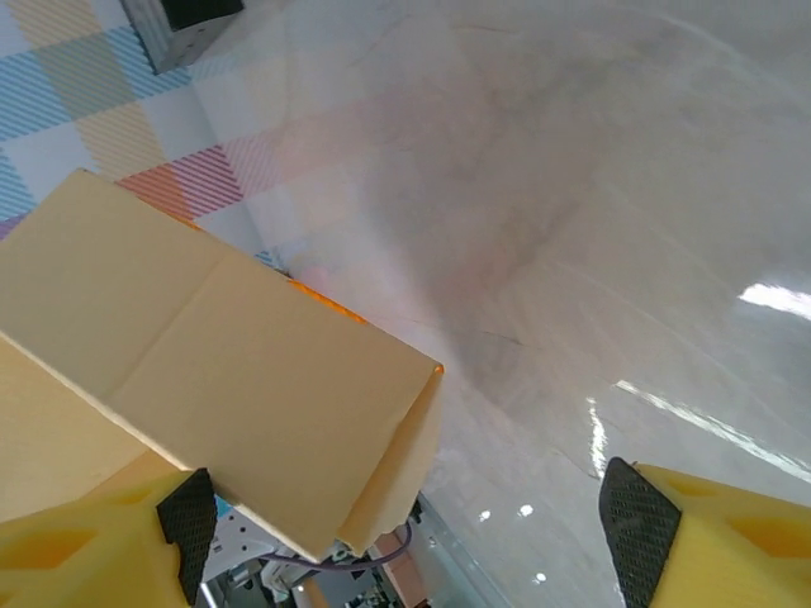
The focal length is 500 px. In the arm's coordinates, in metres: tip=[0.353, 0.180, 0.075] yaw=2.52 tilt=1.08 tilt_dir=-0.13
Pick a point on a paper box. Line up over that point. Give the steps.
Paper box: at (140, 323)
Spot straight below the gripper: (659, 336)
Gap right in the picture ≈ -0.059 m
Gap up in the picture ≈ 0.010 m
Picture right, in the arm's axes = (cos(yaw), sin(yaw)) = (cos(2.52), sin(2.52)) = (-0.813, 0.582)
Picture up, in the arm's axes = (-sin(yaw), cos(yaw)) = (-0.582, -0.813)
Move = gap right × picture right + gap up × picture up = -0.059 × (-0.813, 0.582) + 0.010 × (-0.582, -0.813) = (0.042, -0.042) m
Target = tip + move = (0.353, 0.180) + (0.042, -0.042) = (0.395, 0.138) m
Length of the move = √(0.042² + (-0.042)²) = 0.059 m
Lined up before moving (within 0.02 m)? 0.059 ≥ 0.02, so no
